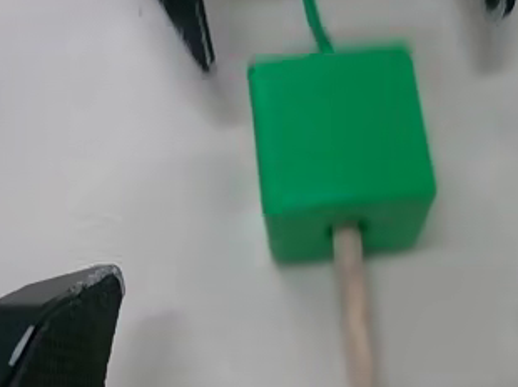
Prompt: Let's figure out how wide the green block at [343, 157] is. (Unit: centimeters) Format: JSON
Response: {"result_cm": 2.7}

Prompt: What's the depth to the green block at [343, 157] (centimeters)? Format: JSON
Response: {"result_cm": 10.4}

